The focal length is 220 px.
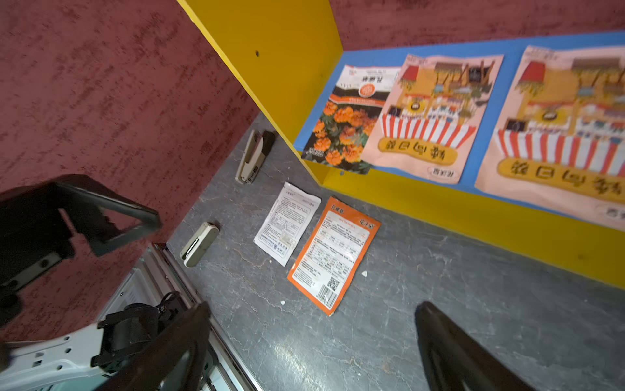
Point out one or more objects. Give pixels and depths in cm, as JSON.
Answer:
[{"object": "orange-backed bag", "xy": [335, 253], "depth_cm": 39.7}, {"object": "white bag", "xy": [288, 223], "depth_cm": 46.7}]

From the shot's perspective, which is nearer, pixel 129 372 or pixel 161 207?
pixel 129 372

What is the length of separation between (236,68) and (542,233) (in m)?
0.431

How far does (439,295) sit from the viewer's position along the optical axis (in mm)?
310

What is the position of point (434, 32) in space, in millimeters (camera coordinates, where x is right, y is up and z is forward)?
(274, 322, 475)

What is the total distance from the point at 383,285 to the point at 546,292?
0.628 ft

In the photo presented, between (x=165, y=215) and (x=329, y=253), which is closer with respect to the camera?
(x=329, y=253)

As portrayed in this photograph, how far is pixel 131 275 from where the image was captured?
0.621 m

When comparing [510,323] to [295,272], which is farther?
[295,272]

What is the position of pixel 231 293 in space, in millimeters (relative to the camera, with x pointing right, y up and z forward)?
(-161, -199, 459)

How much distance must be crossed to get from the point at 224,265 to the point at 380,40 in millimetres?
644

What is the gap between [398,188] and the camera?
39.3 cm

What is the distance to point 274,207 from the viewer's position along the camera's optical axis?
504mm

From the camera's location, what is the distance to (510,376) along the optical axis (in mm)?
60

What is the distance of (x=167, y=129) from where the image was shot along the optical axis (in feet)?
1.921

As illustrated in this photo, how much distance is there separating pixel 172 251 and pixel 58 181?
48.6 centimetres

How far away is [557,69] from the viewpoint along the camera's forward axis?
0.230 m

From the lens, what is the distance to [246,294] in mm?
443
